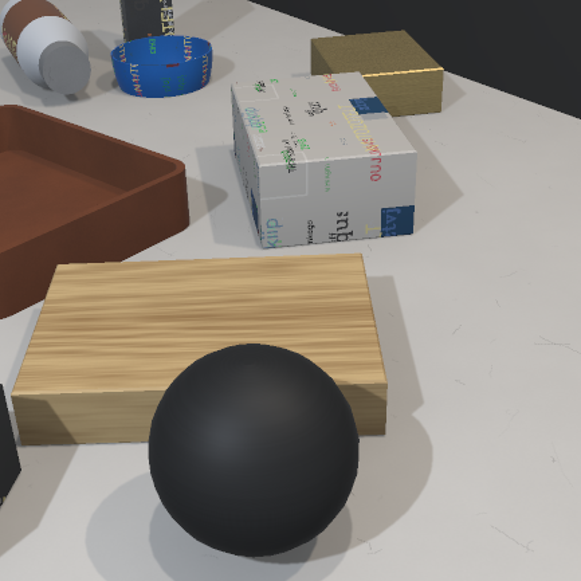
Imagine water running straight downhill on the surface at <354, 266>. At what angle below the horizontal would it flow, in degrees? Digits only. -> 1
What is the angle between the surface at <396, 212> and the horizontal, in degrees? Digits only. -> 90
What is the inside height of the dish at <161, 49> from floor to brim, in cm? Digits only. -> 2
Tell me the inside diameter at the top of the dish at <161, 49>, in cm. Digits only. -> 6
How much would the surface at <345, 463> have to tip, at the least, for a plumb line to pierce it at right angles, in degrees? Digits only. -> 78
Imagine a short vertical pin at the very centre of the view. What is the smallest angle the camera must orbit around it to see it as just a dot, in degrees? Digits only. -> 60
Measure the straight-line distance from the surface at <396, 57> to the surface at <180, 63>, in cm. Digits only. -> 13
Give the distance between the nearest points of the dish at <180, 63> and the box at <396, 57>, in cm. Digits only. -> 6
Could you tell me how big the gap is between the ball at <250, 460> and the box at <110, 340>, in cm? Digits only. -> 1
